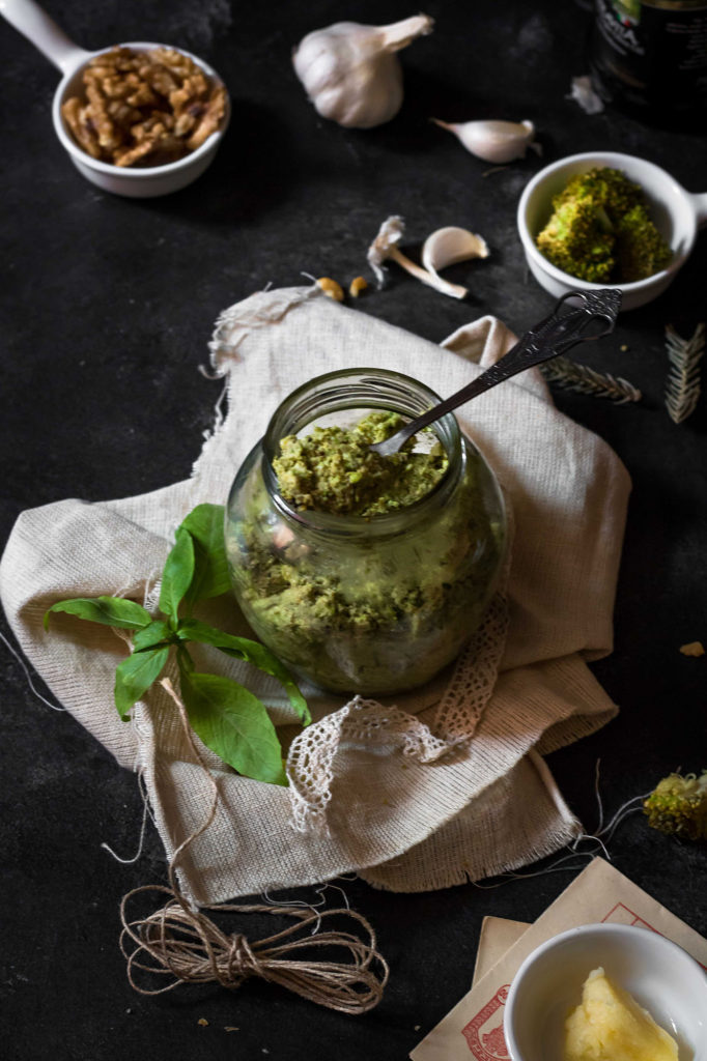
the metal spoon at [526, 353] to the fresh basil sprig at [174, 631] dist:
164 millimetres
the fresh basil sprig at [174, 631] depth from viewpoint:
617 millimetres
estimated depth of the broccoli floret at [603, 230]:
703 millimetres
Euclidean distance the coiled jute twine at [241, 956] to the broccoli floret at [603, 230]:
330 millimetres
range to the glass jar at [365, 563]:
584 millimetres
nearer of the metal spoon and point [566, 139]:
the metal spoon
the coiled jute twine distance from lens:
609 millimetres
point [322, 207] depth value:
758 millimetres
